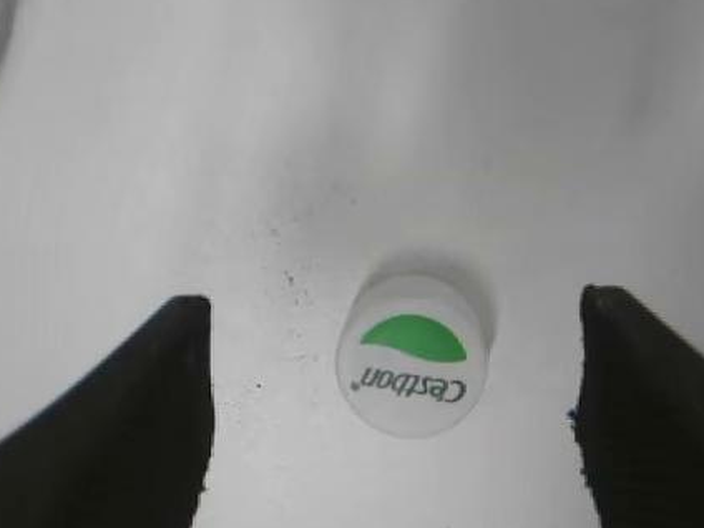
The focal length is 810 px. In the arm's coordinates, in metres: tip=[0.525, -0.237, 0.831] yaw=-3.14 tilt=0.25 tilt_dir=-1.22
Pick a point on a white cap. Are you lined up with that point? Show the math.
White cap: at (412, 352)
Spot straight below the gripper: (413, 256)
Offset right in the picture ≈ 0.001 m
Offset up in the picture ≈ -0.016 m
Picture right, in the arm's axes = (cos(yaw), sin(yaw)) = (cos(-3.14), sin(-3.14)) = (-1.000, -0.002)
Picture up, in the arm's axes = (-sin(yaw), cos(yaw)) = (0.002, -1.000)
Move = offset right × picture right + offset up × picture up = 0.001 × (-1.000, -0.002) + (-0.016) × (0.002, -1.000) = (-0.001, 0.016) m
Target = tip + move = (0.525, -0.237) + (-0.001, 0.016) = (0.524, -0.221) m
Distance to move = √((-0.001)² + 0.016²) = 0.016 m
Lined up (within 0.02 m)? 0.016 < 0.02, so yes
